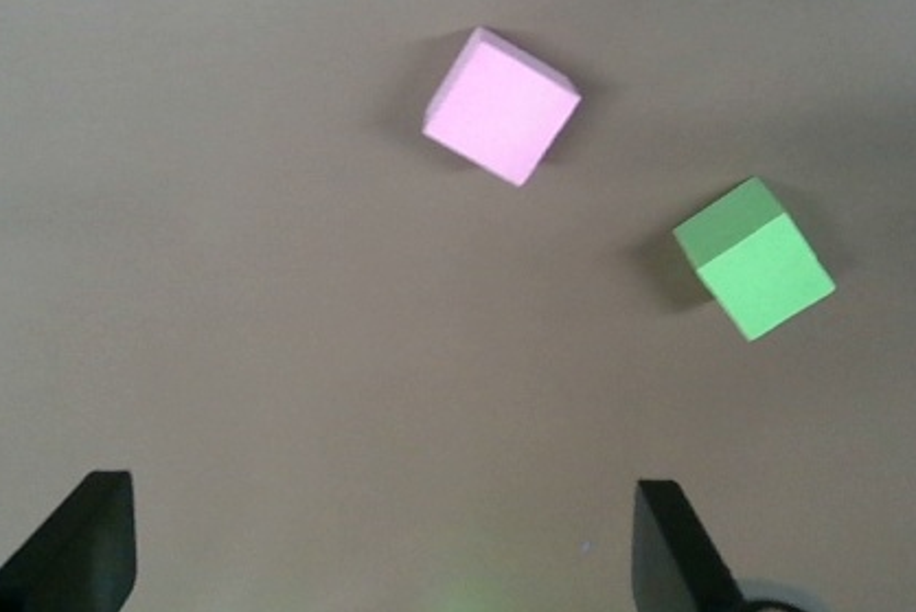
How far off is the green block near (746,246) from the hand's fingertips?
Answer:
37.6 cm
how far ahead along the gripper direction is the pink block near (502,104)
Answer:
30.5 cm
In the wrist cam view, is the pink block near (502,104) up or down from where the gripper points, and by how much?
Answer:
up: 8.8 cm
